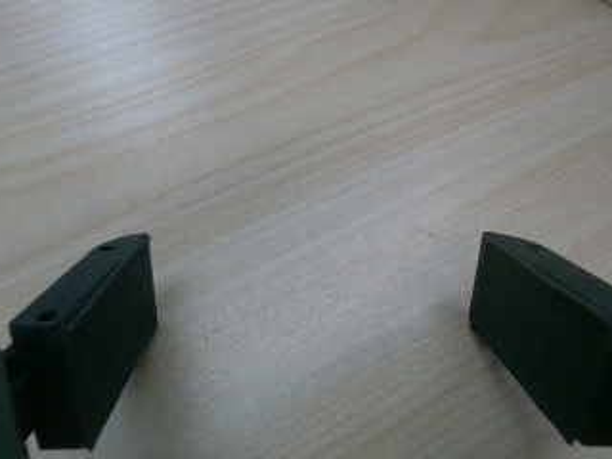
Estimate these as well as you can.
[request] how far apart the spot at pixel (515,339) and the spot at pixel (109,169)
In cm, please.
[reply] 11.3 cm
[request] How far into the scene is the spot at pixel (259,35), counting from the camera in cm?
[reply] 15.4 cm
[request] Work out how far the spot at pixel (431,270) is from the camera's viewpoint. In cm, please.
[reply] 11.1 cm
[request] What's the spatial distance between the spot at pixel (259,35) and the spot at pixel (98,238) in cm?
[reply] 9.6 cm
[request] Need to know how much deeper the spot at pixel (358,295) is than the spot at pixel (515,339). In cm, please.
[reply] 2.6 cm
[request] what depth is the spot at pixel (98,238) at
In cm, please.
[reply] 11.0 cm
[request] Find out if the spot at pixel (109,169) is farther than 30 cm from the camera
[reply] nope
